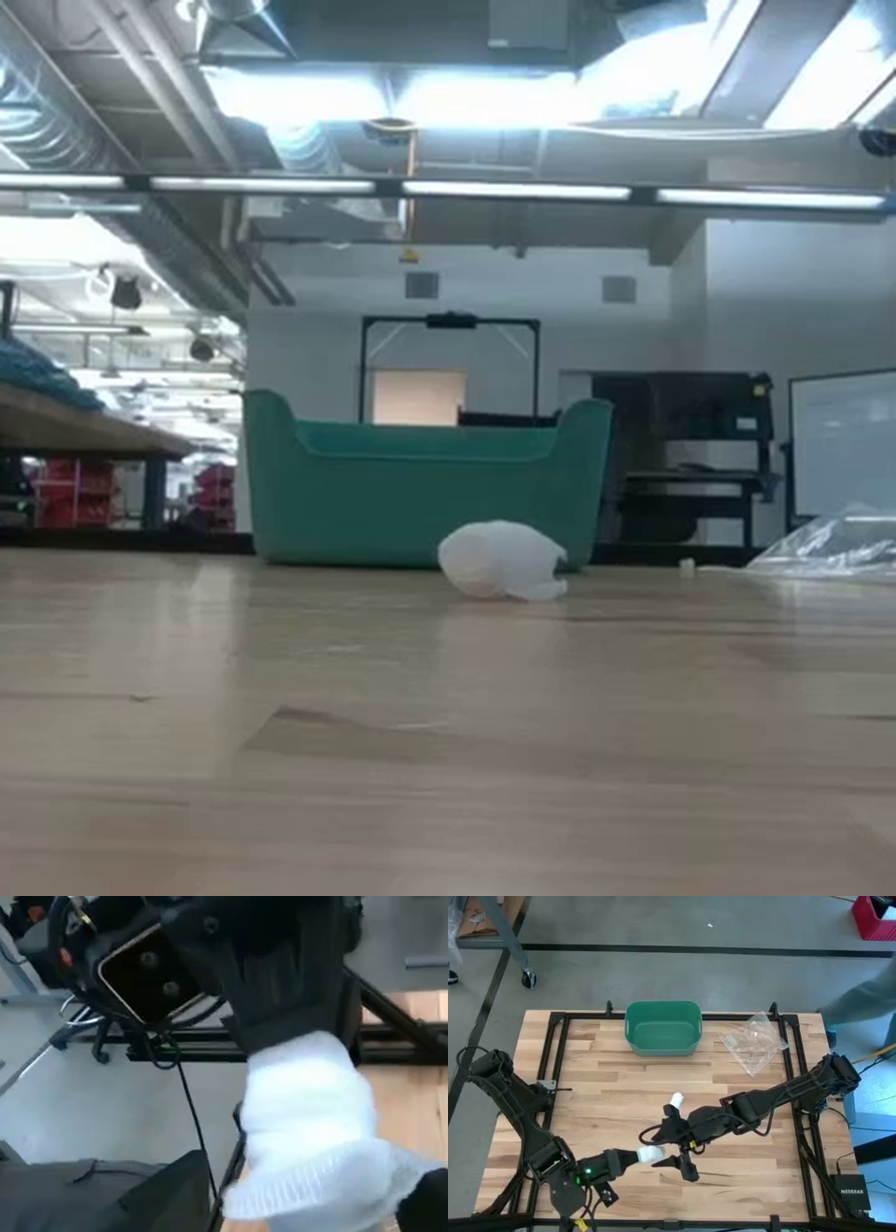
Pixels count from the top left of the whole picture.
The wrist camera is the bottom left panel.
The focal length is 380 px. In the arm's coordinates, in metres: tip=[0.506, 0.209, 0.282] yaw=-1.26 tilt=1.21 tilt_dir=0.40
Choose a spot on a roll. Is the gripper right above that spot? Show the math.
Roll: pixel (309, 1114)
Where the gripper would land: (302, 1169)
Error right in the picture ≈ 0.005 m
Error up in the picture ≈ 0.000 m
Picture right, in the arm's axes = (cos(yaw), sin(yaw)) = (cos(-1.26), sin(-1.26)) = (0.306, -0.952)
Picture up, in the arm's axes = (-sin(yaw), cos(yaw)) = (0.952, 0.306)
Move = error right × picture right + error up × picture up = 0.005 × (0.306, -0.952) + 0.000 × (0.952, 0.306) = (0.002, -0.005) m
Target = tip + move = (0.506, 0.209) + (0.002, -0.005) = (0.508, 0.204) m
Distance to move = √(0.002² + (-0.005)²) = 0.005 m
Lined up (within 0.02 m)? 0.005 < 0.02, so yes
